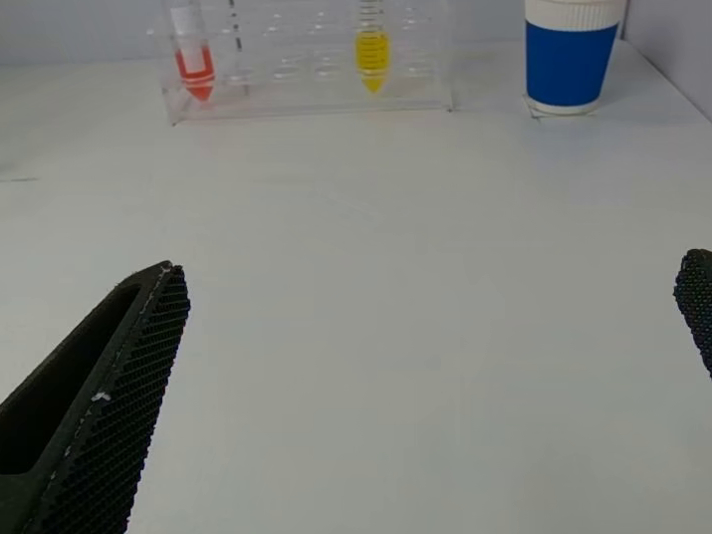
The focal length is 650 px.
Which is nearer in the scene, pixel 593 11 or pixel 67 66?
pixel 593 11

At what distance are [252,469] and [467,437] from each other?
9.0 centimetres

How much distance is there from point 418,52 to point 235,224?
23.1 cm

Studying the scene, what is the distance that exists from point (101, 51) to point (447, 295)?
1.740 feet

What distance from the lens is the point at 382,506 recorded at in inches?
9.60

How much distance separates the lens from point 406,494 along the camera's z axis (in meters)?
0.247

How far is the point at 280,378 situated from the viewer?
0.995 ft

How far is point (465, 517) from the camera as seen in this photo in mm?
237

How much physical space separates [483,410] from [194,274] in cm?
18.6

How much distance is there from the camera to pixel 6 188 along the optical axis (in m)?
0.478

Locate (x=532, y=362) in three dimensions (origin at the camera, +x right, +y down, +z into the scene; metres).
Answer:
(0.083, 0.045, 0.301)

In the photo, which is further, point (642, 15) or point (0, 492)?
point (642, 15)

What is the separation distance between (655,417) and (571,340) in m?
0.056

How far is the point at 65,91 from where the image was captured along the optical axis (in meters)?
0.634

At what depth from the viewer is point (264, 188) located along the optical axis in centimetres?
45.2

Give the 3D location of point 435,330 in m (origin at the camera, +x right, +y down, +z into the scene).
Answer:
(0.040, 0.032, 0.324)

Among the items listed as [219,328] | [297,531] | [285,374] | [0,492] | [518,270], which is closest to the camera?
[0,492]

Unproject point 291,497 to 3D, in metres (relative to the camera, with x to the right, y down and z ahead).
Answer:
(-0.025, 0.090, 0.250)

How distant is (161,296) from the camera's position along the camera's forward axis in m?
0.114

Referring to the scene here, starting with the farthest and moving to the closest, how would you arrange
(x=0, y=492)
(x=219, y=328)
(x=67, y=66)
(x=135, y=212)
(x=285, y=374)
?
(x=67, y=66) > (x=135, y=212) > (x=219, y=328) > (x=285, y=374) > (x=0, y=492)

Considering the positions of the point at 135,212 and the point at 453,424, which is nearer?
the point at 453,424

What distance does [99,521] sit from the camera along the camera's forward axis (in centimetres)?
8.4

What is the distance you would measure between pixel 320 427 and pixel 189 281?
0.438 feet
